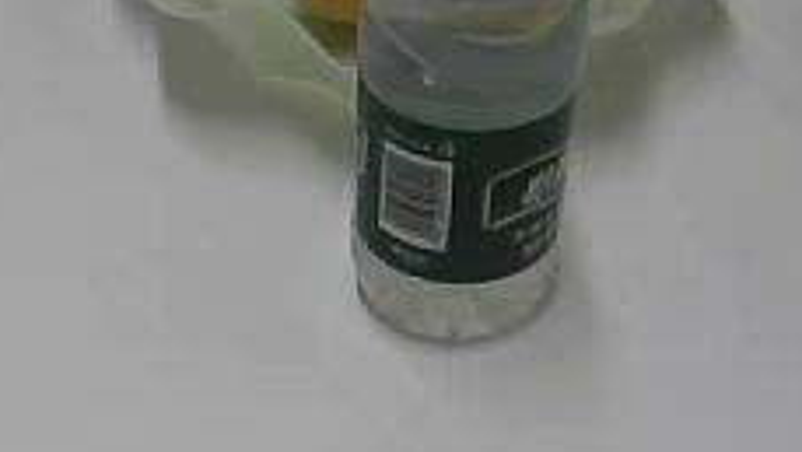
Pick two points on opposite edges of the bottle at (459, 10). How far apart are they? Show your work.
Real span ≈ 5.4 cm
Edges: (366, 3), (586, 21)
Apparent span = sqrt((586 - 366)^2 + (21 - 3)^2) = 221 px
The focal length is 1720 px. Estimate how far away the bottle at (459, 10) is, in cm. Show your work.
Distance from the camera = focal length * real span / apparent span = 1720 * 5.4 / 221 = 42.0 cm
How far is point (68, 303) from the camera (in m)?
0.50
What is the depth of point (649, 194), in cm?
53.4
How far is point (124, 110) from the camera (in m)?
0.56
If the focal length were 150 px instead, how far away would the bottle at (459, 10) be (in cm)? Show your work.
Distance from the camera = focal length * real span / apparent span = 150 * 5.4 / 221 = 3.7 cm
